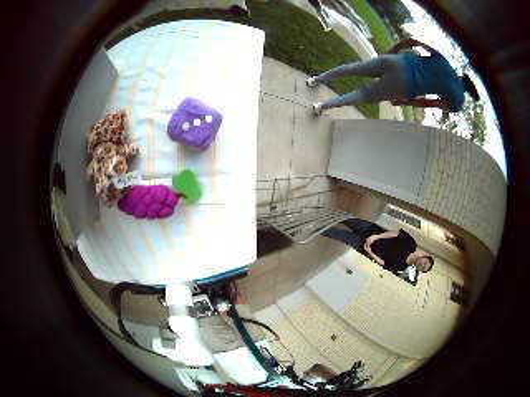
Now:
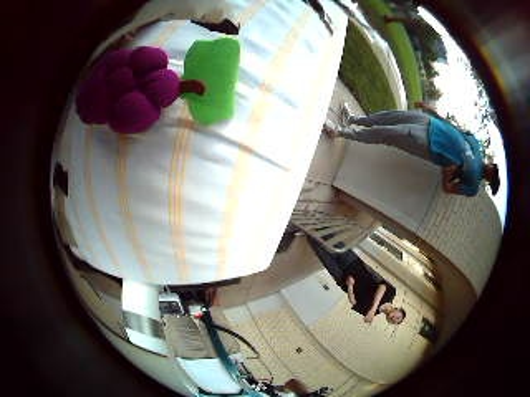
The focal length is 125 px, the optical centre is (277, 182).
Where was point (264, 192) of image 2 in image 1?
[231, 215]
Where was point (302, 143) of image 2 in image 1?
[243, 185]
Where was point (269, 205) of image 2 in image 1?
[237, 220]
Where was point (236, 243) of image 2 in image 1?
[226, 243]
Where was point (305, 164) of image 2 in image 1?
[251, 194]
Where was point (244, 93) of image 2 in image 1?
[203, 178]
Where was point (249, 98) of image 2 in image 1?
[206, 179]
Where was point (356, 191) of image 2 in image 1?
[350, 175]
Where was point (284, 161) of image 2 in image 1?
[236, 198]
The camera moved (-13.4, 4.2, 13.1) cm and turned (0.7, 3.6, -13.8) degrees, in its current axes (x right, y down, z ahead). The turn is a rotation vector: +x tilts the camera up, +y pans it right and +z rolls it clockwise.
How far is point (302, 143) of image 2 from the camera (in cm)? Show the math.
In image 1: (243, 185)
Lens distortion: small
Corrected for the turn = (243, 185) rotated by (-0.7, -3.6, 13.8) degrees = (235, 177)
Parallax in x = 235 - 302 = -67 px
Pixels from centre = 235 - 277 = -42 px
Depth = (focal length × move right - pixels from centre × move ahead) / parallax = (125 × (-13.4) - (-42) × 13.1) / (-67) = (-1675 - (-550.2)) / (-67) = -1124.8 / (-67) = 16.8 cm
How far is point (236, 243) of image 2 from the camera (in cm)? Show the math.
In image 1: (226, 243)
Lens distortion: too large to triangulate
Estimated depth ≈ 16.9 cm
